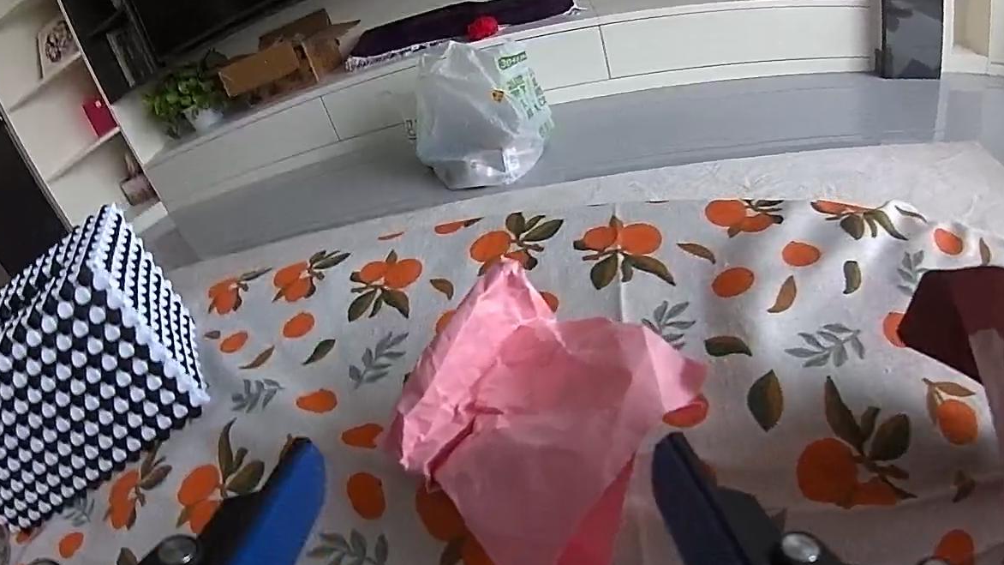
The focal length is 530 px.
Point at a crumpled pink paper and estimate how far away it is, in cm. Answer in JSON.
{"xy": [536, 404], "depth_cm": 16.1}
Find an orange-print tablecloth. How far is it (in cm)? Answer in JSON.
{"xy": [785, 284], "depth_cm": 21.1}
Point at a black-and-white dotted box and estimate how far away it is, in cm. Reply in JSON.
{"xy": [65, 369], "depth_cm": 20.6}
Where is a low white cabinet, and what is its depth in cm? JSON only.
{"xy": [699, 27], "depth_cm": 126.0}
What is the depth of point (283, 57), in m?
1.454
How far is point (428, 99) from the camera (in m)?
1.196
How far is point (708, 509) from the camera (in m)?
0.083
